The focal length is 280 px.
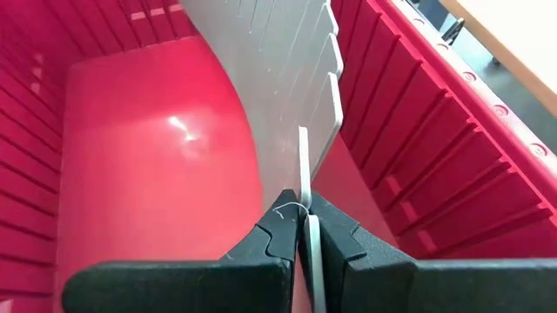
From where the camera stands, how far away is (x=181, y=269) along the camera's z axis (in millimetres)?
35

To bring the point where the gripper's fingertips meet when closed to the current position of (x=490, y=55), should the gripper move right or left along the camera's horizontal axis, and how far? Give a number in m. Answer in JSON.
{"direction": "right", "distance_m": 0.365}

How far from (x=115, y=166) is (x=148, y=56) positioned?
18.6cm

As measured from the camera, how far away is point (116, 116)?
1.220 feet

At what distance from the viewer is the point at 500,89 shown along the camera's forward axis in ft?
1.479

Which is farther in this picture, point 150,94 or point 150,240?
point 150,94

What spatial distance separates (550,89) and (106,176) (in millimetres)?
612

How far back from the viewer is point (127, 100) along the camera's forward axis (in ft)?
1.264

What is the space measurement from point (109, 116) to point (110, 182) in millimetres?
98

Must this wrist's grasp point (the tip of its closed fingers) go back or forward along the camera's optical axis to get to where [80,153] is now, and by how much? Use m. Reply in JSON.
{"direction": "forward", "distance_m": 0.237}

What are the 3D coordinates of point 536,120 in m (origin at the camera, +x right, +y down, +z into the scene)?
(0.391, -0.051, 0.417)

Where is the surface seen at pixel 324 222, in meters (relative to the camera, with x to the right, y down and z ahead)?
(0.013, 0.018, 0.077)

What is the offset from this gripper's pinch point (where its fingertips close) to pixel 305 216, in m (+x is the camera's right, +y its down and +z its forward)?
(-0.001, 0.001, -0.021)

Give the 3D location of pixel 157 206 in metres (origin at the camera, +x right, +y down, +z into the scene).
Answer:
(-0.132, 0.058, 0.314)

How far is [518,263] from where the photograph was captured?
0.035 metres

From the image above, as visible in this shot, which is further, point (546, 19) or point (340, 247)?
point (546, 19)

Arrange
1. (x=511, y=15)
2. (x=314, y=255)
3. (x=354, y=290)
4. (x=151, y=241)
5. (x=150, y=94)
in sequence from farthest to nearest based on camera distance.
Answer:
(x=511, y=15) → (x=150, y=94) → (x=151, y=241) → (x=314, y=255) → (x=354, y=290)

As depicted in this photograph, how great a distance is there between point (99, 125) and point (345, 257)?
1.303 feet

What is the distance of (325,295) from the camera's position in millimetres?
72

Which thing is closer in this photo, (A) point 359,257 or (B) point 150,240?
(A) point 359,257

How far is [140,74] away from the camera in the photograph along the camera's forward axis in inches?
16.09

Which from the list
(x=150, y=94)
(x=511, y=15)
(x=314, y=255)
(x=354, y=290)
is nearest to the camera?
(x=354, y=290)

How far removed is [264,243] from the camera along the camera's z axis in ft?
0.213

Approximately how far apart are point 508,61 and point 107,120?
0.607m

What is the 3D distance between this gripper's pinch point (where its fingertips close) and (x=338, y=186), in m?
0.235

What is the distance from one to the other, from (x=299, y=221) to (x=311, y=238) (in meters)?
0.012

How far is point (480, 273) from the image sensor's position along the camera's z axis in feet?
0.112
